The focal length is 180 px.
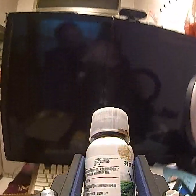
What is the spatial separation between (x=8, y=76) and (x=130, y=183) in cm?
47.3

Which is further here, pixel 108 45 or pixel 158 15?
pixel 158 15

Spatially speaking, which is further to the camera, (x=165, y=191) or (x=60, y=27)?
(x=60, y=27)

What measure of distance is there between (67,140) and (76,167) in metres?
0.43

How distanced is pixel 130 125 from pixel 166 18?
0.94 metres

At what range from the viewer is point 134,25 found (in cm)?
48.6

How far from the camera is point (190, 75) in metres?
0.53

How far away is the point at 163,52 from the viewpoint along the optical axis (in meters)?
0.51

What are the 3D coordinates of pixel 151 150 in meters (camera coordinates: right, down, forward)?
(0.175, 0.168, 0.557)

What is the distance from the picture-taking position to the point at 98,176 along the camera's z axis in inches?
3.88

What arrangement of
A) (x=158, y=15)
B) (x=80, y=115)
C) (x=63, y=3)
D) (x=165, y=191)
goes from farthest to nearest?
(x=63, y=3)
(x=158, y=15)
(x=80, y=115)
(x=165, y=191)

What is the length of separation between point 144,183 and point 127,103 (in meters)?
0.44

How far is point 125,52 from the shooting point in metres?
0.50

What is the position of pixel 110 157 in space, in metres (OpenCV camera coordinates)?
(0.007, 0.035, 0.105)

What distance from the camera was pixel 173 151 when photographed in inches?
22.41

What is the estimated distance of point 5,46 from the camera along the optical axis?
17.77 inches

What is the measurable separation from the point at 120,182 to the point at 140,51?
0.46m

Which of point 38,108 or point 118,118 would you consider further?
point 38,108

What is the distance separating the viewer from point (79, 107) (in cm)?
50.7

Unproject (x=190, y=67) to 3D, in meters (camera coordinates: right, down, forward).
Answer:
(0.292, -0.105, 0.526)

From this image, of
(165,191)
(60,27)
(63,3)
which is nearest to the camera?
(165,191)

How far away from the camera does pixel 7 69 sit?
1.520ft

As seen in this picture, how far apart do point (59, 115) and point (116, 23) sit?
30.2 cm
